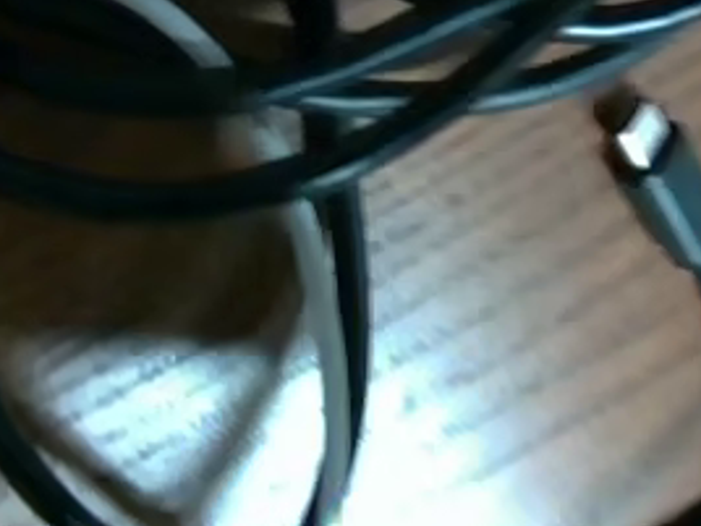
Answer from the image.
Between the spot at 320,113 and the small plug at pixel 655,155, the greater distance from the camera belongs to the small plug at pixel 655,155.
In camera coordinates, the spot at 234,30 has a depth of 100 millimetres.
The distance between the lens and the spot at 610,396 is 144 millimetres.
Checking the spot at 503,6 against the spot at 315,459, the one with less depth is the spot at 503,6.
